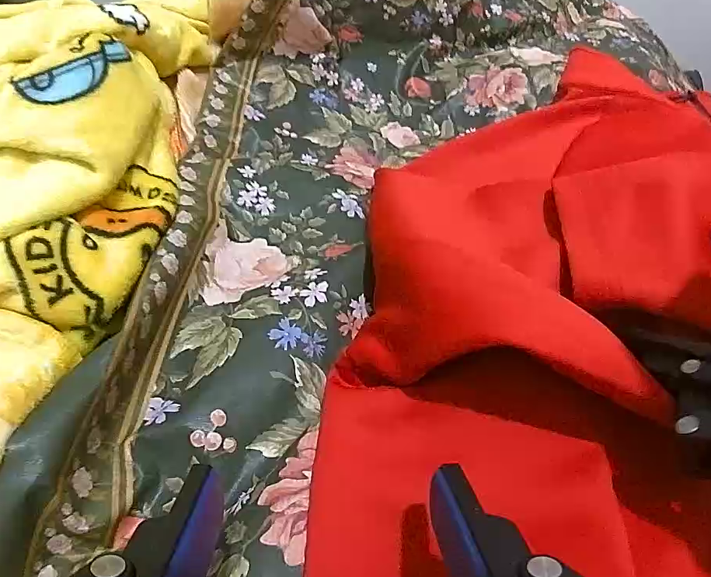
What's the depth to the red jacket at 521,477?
0.141 m.
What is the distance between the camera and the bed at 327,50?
0.397 m.
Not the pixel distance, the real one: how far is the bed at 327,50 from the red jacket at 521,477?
0.387 m.
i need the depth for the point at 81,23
0.243 m.
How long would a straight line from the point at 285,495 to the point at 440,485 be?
0.067 m.
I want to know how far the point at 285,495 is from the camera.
0.152 m.
